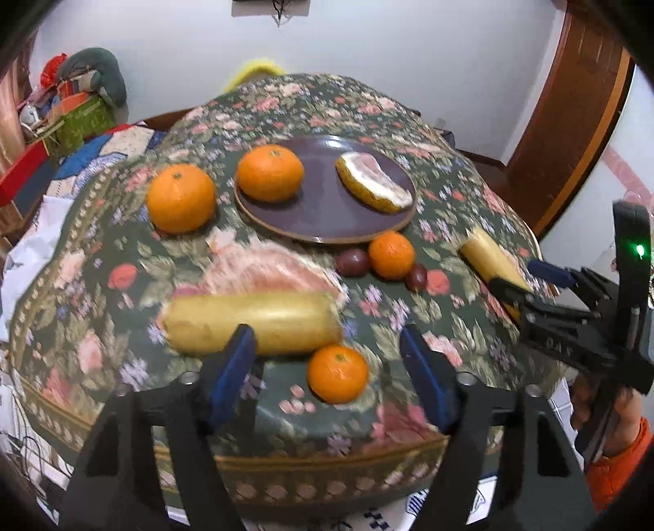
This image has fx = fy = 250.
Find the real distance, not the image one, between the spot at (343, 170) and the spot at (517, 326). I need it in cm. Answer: They're about 24.0 centimeters apart.
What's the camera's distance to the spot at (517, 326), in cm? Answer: Roughly 18.1 centimeters.
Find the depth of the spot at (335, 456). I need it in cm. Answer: It's roughly 10.8 centimeters from the lens.
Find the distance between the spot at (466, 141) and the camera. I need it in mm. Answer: Depth: 1658 millimeters.
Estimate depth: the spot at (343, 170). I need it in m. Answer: The depth is 0.260 meters.
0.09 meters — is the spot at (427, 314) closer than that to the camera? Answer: No.
